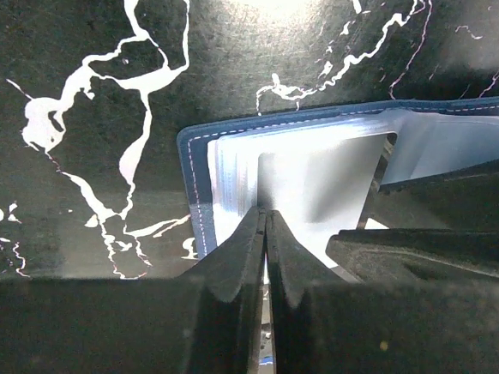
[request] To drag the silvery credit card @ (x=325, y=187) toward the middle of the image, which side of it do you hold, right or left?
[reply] Left.
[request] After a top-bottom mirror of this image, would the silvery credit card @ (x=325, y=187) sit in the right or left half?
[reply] Right.
